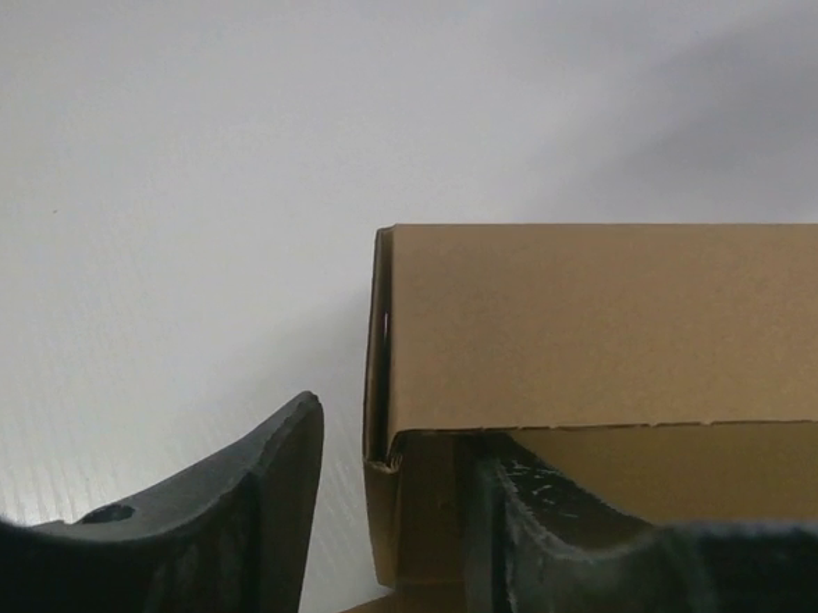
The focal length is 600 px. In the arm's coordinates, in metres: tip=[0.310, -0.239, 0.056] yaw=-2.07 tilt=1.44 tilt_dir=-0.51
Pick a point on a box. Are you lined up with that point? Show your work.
Box: at (742, 369)
Spot straight below the gripper: (385, 407)
Gap right in the image ≈ 0.059 m
Gap up in the image ≈ -0.016 m (measured parallel to the ground, though from here the point appears above the landing spot)
Image right, in the arm's axes = (cos(yaw), sin(yaw)) = (cos(-2.07), sin(-2.07)) = (-0.479, -0.878)
Image up, in the arm's axes = (-sin(yaw), cos(yaw)) = (0.878, -0.479)
Move = gap right × image right + gap up × image up = 0.059 × (-0.479, -0.878) + (-0.016) × (0.878, -0.479) = (-0.042, -0.044) m
Target = tip + move = (0.310, -0.239) + (-0.042, -0.044) = (0.268, -0.283) m
Distance to move = √((-0.042)² + (-0.044)²) = 0.061 m
Lined up (within 0.02 m)? 0.061 ≥ 0.02, so no
